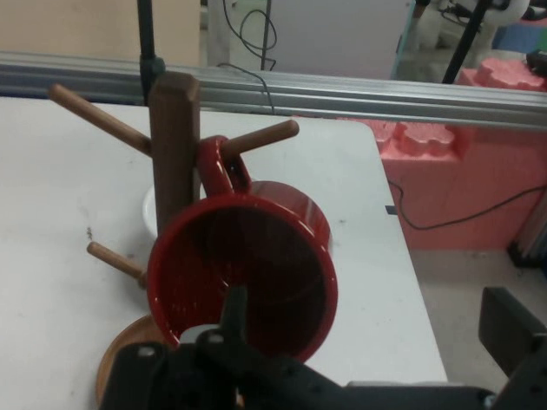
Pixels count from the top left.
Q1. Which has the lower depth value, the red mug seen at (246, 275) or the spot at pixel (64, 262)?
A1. The red mug seen at (246, 275)

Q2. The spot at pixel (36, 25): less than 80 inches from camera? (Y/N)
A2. Y

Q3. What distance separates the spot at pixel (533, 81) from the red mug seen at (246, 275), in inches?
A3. 41.3 inches

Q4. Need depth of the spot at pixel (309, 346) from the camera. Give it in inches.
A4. 10.8 inches

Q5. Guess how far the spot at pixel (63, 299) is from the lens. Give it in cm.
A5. 53.7 centimetres

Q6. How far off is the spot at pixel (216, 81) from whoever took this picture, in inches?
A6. 39.6 inches

